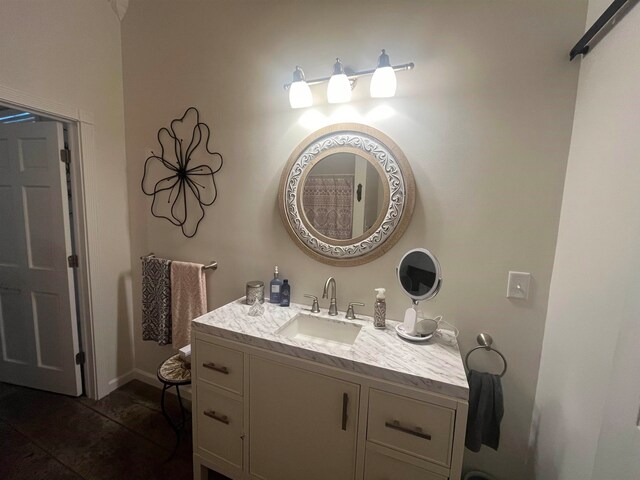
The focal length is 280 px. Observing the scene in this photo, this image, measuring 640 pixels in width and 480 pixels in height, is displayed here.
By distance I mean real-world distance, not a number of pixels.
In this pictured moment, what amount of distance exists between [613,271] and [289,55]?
1.65 m

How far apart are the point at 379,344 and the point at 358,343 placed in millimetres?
88

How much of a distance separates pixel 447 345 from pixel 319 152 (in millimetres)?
1093

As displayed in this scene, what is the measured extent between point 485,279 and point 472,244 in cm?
17

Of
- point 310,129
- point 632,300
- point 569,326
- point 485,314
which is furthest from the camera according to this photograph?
point 310,129

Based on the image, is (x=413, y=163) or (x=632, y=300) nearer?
(x=632, y=300)

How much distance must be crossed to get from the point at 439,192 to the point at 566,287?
1.96ft

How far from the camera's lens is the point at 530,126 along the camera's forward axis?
113cm

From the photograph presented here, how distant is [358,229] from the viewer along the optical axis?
1426 millimetres

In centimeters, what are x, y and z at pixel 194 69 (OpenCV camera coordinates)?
(-81, -110, 180)

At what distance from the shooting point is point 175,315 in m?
1.91

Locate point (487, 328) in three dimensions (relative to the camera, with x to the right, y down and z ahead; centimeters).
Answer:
(76, 40, 127)

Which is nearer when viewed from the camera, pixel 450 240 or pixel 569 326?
pixel 569 326

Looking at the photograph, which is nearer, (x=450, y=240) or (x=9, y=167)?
(x=450, y=240)

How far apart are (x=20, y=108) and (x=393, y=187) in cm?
212

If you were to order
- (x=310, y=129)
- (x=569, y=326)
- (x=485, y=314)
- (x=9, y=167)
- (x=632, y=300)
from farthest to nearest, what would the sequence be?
1. (x=9, y=167)
2. (x=310, y=129)
3. (x=485, y=314)
4. (x=569, y=326)
5. (x=632, y=300)

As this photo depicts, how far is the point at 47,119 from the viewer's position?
6.32ft

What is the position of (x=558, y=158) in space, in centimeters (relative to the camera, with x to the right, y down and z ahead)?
(95, -32, 111)

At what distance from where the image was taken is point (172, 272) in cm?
191

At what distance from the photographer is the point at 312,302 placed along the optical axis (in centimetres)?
157

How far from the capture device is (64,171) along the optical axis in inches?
73.3

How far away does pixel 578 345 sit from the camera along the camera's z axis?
3.08 ft

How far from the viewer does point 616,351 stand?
2.31ft
